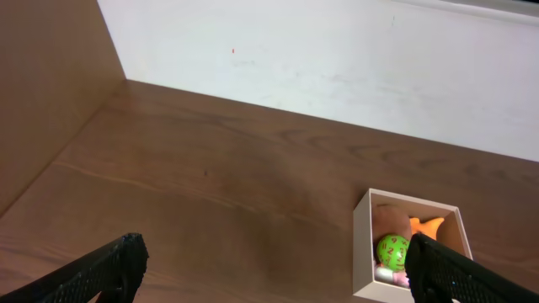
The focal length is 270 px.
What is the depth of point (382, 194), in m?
0.56
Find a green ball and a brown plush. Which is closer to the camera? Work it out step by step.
Green ball: pixel (392, 248), depth ≈ 48.7 cm
Brown plush: pixel (390, 217), depth ≈ 54.7 cm
Compare the depths: 48.7 < 54.7
Closer to the camera: green ball
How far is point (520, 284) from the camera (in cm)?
57.1
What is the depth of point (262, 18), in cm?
63.3
